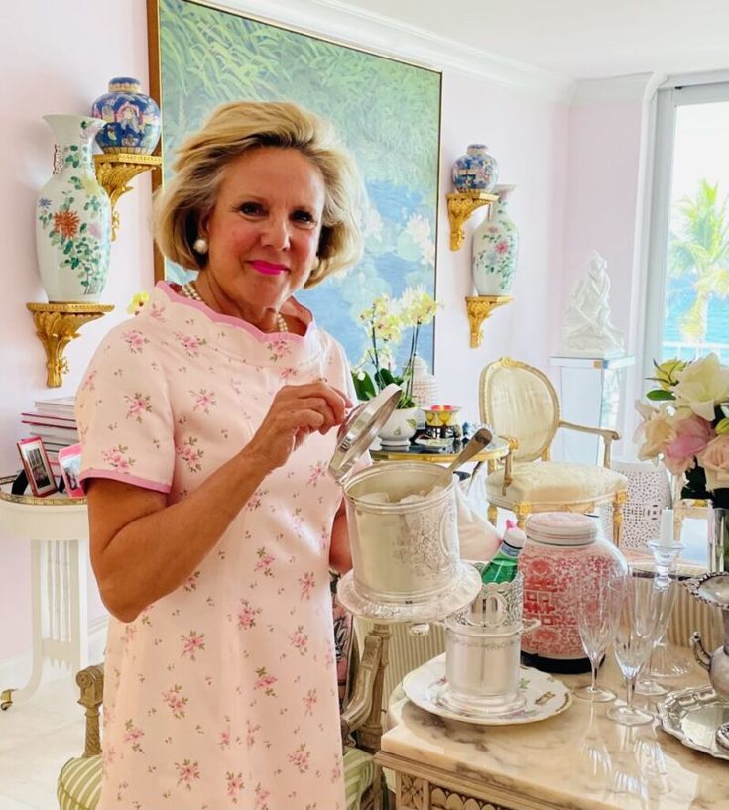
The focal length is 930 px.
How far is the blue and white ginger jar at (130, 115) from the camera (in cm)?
302.9
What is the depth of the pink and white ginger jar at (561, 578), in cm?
141.0
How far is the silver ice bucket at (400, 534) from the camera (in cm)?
108.3
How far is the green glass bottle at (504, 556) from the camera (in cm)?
129.9
